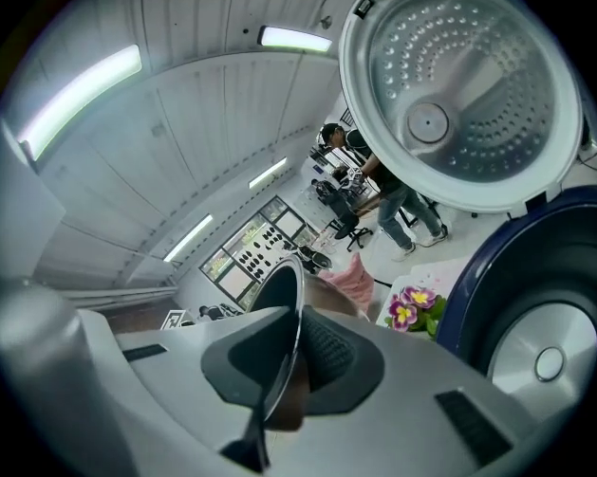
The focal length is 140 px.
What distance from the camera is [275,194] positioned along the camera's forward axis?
4764 millimetres

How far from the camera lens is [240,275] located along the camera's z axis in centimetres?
414.5

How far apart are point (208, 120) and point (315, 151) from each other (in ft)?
16.06

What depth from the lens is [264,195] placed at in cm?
465.0

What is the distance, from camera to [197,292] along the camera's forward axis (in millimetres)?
3560

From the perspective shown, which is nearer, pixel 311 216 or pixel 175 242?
pixel 175 242

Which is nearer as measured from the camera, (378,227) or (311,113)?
(378,227)

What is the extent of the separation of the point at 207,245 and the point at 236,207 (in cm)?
146.1

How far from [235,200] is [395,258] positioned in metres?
3.68

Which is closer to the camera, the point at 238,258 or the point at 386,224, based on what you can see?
the point at 386,224

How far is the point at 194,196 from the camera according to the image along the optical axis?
2210 mm

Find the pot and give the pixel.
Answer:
(275, 291)

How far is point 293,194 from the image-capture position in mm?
4888

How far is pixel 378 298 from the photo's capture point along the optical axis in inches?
51.86

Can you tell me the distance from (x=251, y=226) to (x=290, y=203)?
1513 mm

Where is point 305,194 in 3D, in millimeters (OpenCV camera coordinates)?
(215, -1422, 4542)

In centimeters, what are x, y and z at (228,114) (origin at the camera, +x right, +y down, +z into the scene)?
(-94.2, -166.6, 144.5)

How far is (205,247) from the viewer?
12.661 feet
